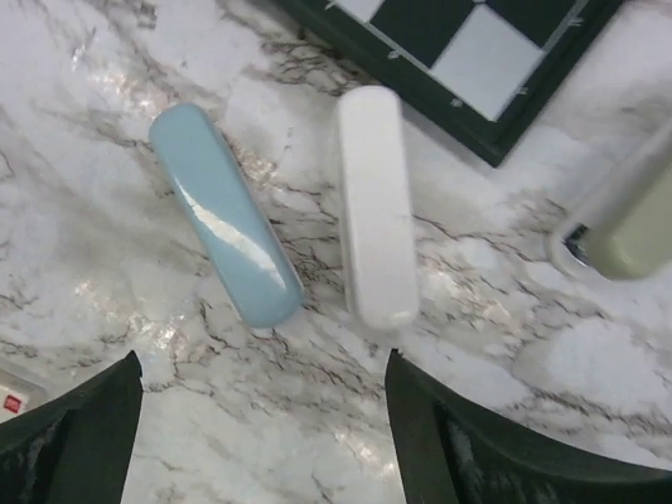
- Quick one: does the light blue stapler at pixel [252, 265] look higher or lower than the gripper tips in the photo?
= Higher.
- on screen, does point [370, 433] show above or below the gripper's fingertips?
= Below.
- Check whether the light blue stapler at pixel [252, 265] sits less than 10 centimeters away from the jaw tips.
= Yes.
